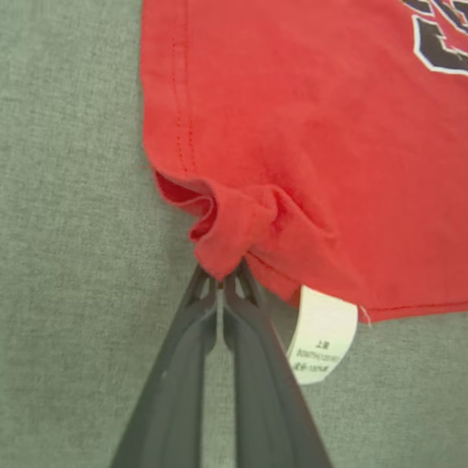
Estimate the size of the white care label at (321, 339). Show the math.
Actual size ≈ 2.9 cm
Edge pixels: (312, 383), (331, 296)
Size in the image = √((331 - 312)² + (383 - 296)²) = 89 px
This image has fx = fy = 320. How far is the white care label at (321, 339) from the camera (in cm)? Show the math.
Depth = focal length · actual size / size in the image = 320 · 2.9 / 89 = 10.4 cm
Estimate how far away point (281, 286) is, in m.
0.10
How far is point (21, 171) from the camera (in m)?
0.10
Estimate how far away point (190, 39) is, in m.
0.12
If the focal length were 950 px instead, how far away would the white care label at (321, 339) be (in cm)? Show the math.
Depth = focal length · actual size / size in the image = 950 · 2.9 / 89 = 31.0 cm
